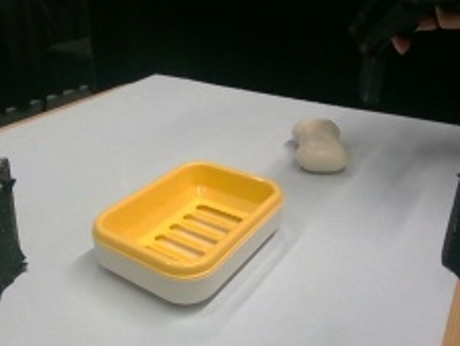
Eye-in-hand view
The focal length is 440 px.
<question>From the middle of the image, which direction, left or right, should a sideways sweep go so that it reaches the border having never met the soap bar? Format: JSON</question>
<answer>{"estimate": "left"}</answer>
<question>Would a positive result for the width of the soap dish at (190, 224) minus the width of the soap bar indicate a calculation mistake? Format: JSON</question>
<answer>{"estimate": "no"}</answer>
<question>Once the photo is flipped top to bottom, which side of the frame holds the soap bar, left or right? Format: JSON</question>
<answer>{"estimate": "right"}</answer>
